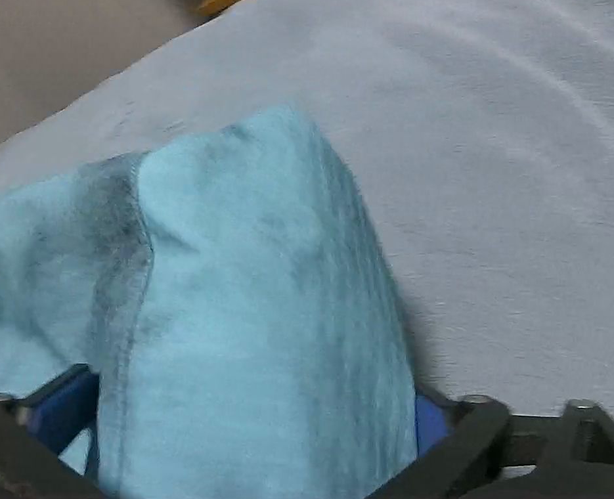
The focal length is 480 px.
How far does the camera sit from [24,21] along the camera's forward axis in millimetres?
1627

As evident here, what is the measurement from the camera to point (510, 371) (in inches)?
5.54

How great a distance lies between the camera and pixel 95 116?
58.8cm

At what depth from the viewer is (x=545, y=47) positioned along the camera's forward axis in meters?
0.23

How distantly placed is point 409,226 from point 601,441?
0.13 m

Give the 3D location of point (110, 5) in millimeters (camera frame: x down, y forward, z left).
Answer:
(-913, 1536, 697)

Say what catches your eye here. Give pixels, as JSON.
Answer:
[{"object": "teal garment", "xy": [222, 295]}]

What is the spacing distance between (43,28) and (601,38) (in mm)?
2054

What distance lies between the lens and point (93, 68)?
5.784 feet

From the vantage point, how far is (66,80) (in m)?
1.83

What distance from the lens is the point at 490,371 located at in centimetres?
14.5

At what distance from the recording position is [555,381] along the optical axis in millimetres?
131

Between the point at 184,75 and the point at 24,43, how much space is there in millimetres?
1767

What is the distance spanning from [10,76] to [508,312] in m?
2.38

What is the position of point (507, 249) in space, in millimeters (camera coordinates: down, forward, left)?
(0, 165, -73)
